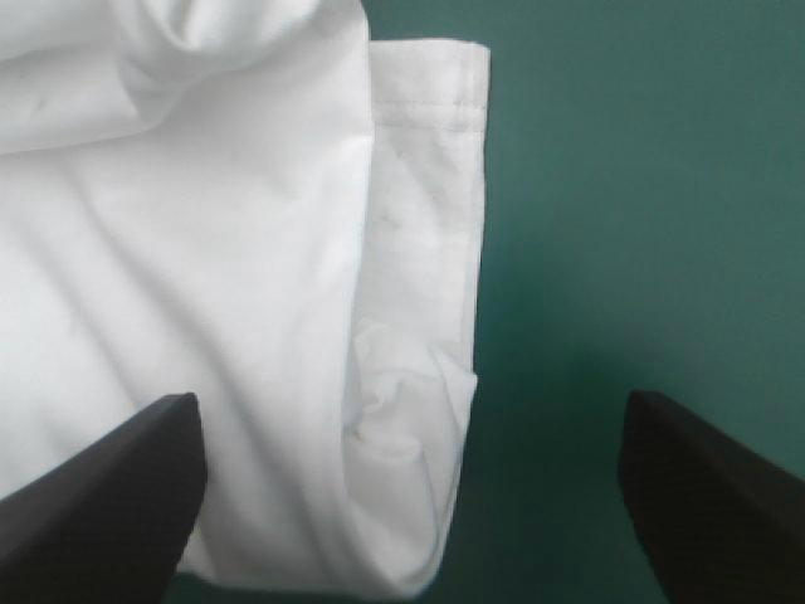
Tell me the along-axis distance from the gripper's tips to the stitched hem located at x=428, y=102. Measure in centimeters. about 7.1 cm
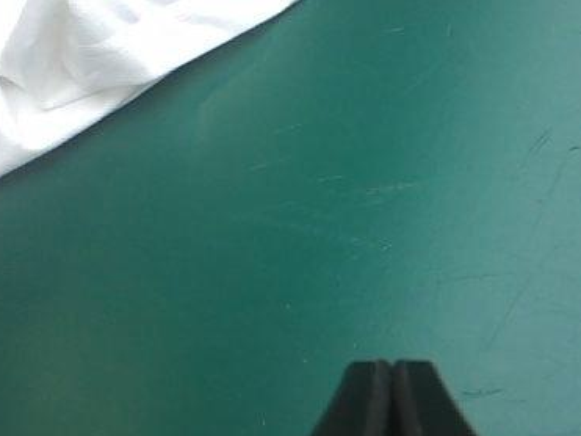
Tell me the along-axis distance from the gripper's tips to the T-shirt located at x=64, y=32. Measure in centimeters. about 22.7 cm
